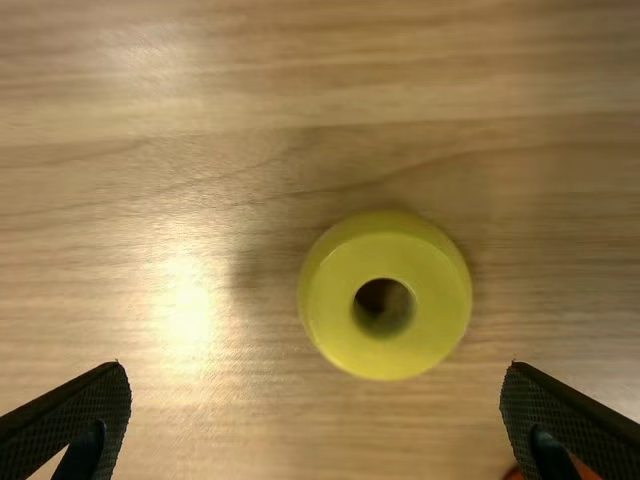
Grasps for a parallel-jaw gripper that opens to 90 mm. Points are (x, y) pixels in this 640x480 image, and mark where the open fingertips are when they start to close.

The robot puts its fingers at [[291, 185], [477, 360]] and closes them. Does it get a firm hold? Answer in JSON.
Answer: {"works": true}

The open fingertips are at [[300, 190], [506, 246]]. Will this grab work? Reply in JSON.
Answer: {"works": false, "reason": "slips"}

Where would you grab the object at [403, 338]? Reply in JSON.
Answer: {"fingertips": [[270, 302], [501, 263]]}

